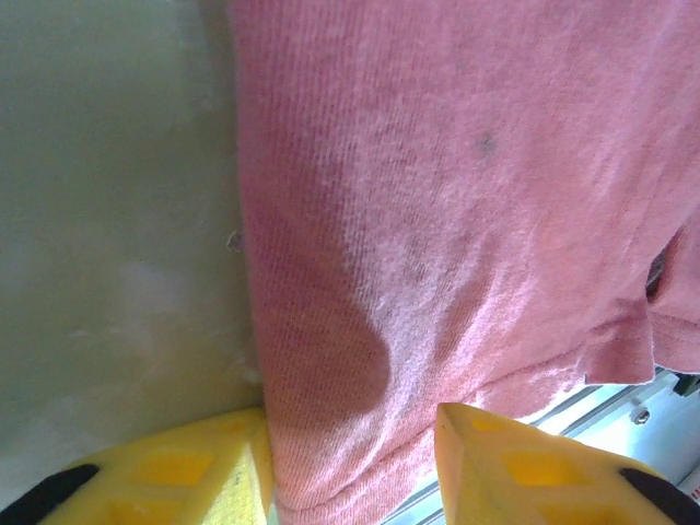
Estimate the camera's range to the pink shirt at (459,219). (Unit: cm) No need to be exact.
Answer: Roughly 8 centimetres from the viewpoint.
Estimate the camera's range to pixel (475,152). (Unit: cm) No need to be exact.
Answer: Roughly 7 centimetres from the viewpoint.
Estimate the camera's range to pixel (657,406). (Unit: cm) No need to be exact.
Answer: Roughly 26 centimetres from the viewpoint.
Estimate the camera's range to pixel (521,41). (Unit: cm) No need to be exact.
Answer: Roughly 6 centimetres from the viewpoint.
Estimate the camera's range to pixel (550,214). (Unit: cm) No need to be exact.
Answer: Roughly 9 centimetres from the viewpoint.
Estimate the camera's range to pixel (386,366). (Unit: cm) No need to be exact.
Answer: Roughly 8 centimetres from the viewpoint.
